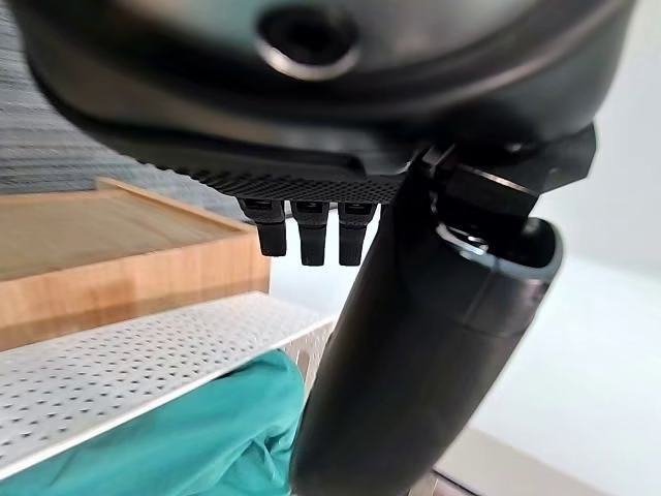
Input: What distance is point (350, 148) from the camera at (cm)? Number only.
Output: 5.8
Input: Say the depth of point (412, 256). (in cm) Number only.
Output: 6.2
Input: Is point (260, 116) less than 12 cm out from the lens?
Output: yes
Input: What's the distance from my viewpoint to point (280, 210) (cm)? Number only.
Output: 15.3
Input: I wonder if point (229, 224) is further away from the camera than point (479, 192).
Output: yes
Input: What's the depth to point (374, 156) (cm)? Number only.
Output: 6.0
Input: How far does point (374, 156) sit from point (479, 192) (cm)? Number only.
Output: 2.2
